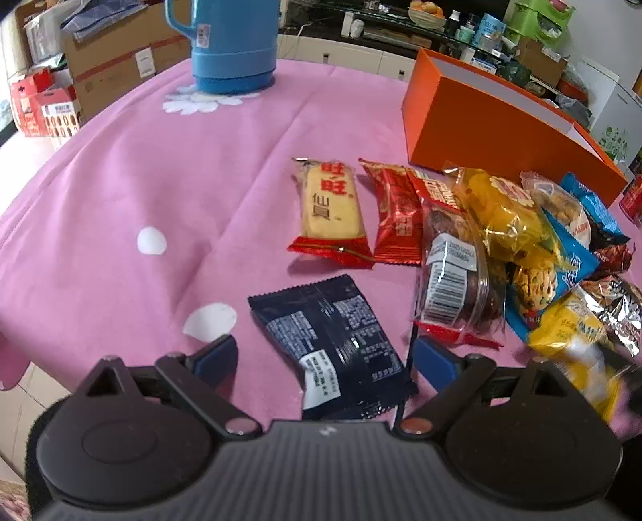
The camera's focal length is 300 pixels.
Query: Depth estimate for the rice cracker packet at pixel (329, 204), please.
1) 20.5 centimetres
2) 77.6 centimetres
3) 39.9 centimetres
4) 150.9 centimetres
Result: 1) 20.5 centimetres
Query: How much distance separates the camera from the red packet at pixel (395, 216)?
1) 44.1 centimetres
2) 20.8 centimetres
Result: 2) 20.8 centimetres
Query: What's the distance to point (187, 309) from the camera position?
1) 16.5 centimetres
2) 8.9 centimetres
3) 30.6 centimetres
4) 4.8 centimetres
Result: 1) 16.5 centimetres
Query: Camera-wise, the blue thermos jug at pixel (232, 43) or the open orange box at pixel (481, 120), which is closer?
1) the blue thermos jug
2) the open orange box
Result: 2) the open orange box
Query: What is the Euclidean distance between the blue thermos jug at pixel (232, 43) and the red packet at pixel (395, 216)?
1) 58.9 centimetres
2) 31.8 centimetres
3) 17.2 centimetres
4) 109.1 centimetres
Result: 2) 31.8 centimetres
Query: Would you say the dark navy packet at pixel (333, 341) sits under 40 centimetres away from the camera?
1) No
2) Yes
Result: 2) Yes
